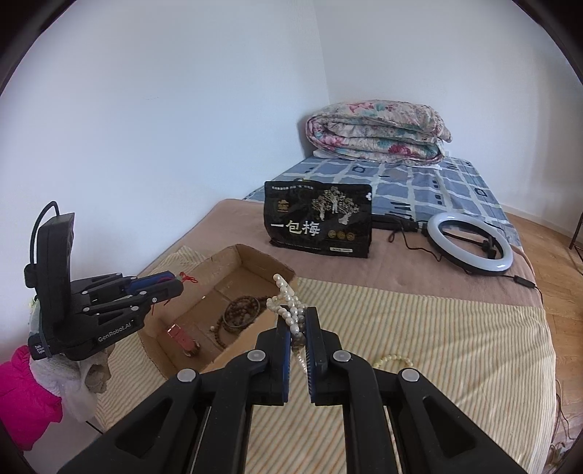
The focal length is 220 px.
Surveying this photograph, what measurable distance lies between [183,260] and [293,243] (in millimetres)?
284

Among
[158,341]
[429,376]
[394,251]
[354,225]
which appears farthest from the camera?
[394,251]

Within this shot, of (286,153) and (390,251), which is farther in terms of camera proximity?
(286,153)

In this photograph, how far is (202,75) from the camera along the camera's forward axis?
0.512 m

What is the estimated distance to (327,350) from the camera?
0.078 m

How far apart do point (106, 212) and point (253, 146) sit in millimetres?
614

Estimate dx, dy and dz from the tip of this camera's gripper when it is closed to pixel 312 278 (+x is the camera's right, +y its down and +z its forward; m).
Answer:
(0.037, 0.012, 0.304)

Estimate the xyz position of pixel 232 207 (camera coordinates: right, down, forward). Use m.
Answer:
(-0.198, -0.150, 0.711)

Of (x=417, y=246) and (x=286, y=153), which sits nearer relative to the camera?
(x=417, y=246)

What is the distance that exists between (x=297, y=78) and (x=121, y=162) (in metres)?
1.003

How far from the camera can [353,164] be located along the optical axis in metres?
1.011

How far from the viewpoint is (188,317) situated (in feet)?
1.244

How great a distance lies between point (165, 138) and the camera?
499 mm

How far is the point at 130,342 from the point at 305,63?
148.7 cm

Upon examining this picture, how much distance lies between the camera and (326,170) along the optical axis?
0.975 metres

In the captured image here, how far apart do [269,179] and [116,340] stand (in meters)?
0.933

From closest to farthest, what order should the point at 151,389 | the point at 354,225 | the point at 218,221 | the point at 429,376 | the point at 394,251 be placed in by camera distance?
the point at 429,376
the point at 151,389
the point at 354,225
the point at 394,251
the point at 218,221

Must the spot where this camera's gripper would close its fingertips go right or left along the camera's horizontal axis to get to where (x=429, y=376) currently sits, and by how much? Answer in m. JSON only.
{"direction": "right", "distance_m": 0.189}

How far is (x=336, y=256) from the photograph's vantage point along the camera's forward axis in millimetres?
477

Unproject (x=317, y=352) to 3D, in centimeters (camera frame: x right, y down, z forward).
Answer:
(0.9, 3.6, 7.5)

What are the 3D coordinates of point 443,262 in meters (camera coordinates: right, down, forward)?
(0.326, 0.020, 0.407)

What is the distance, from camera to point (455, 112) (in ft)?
3.107

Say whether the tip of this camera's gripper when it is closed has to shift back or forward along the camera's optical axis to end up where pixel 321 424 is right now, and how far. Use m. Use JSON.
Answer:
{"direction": "forward", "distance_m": 0.090}

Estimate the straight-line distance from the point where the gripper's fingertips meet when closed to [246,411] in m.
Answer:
0.082

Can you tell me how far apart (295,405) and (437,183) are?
3.070 ft

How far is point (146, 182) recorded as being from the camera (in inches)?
19.34

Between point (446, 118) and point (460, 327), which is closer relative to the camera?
point (460, 327)
